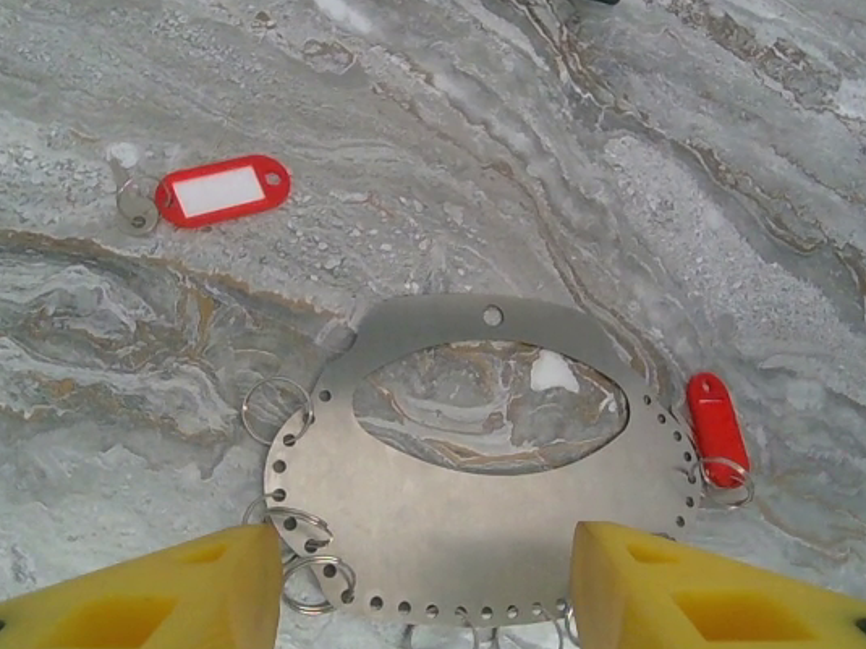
Input: pointing at the keys near (222, 191): required horizontal and vertical move
(A) left by 7 centimeters and up by 2 centimeters
(B) right by 7 centimeters and up by 2 centimeters
Output: A
Input: Does the TCP fall short of the keys near (222, 191) after 7 centimeters along its heading?
(A) Yes
(B) No
Output: A
